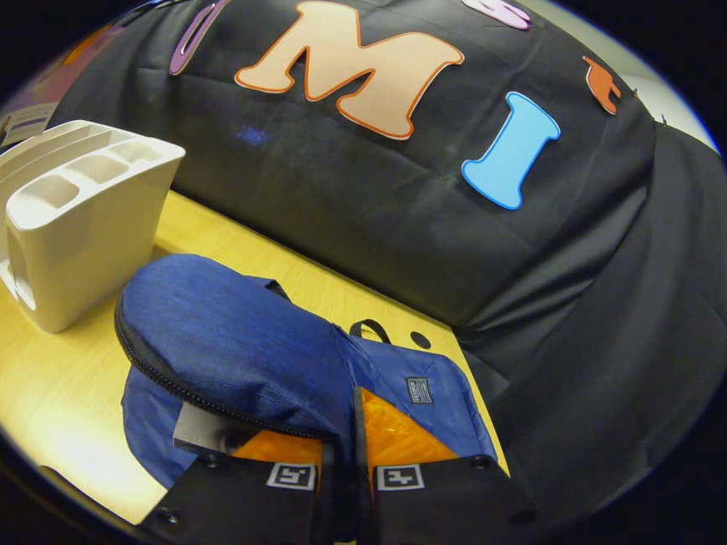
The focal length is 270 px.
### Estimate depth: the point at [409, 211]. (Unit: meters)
It's about 0.517m away.

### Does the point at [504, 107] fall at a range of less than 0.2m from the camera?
No

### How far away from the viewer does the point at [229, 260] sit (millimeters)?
Estimated at 415mm.

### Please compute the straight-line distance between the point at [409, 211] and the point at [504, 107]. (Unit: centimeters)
Roughly 34.8cm in a straight line.

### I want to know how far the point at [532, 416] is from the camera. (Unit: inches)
Its depth is about 23.7in.

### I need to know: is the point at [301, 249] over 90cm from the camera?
No

